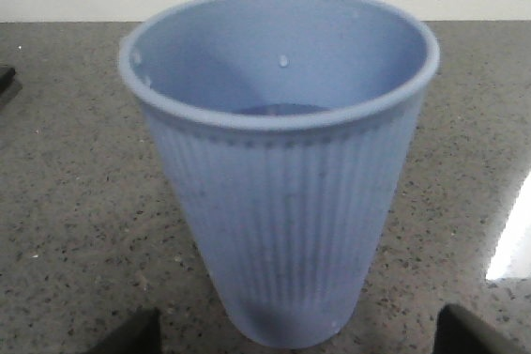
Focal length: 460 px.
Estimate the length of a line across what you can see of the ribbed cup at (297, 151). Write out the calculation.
Real size ~ 7.2 cm
Edges: (180, 204), (424, 95)
Size in pixels = sqrt((424 - 180)**2 + (204 - 95)**2) = 267 px
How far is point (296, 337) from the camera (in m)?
0.17
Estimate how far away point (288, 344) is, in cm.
17.2
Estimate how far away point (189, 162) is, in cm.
11.0
